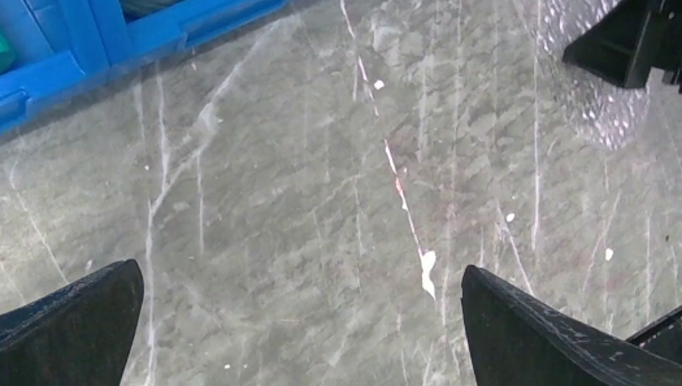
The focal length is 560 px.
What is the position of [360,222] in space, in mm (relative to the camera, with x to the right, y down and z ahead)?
(13, 20, 373)

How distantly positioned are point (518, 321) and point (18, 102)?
0.240 meters

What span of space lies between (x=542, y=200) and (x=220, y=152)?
0.253m

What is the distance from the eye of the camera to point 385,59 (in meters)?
0.392

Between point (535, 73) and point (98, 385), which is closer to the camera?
point (98, 385)

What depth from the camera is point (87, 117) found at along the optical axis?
0.308 m

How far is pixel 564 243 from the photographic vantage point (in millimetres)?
447

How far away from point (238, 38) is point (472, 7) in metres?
0.186

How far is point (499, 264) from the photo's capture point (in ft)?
1.374

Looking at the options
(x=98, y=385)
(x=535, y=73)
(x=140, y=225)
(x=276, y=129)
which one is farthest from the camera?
(x=535, y=73)

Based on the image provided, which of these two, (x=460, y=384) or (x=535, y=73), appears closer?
(x=460, y=384)

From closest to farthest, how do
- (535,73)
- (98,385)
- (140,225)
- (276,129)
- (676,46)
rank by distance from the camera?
(98,385)
(140,225)
(276,129)
(676,46)
(535,73)

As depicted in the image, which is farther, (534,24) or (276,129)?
(534,24)

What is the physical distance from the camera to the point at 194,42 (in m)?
0.311

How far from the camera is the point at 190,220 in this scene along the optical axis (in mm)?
327

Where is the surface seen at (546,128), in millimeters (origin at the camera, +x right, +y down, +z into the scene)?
(162, -51, 449)

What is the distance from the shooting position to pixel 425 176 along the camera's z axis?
1.304ft

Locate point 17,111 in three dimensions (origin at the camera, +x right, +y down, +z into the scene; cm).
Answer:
(-15.3, -3.9, 26.0)

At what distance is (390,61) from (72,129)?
211mm

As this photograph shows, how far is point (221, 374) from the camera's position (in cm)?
32.6

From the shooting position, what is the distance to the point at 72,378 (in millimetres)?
106

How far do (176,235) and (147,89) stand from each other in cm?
8.7

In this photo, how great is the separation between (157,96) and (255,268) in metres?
0.117
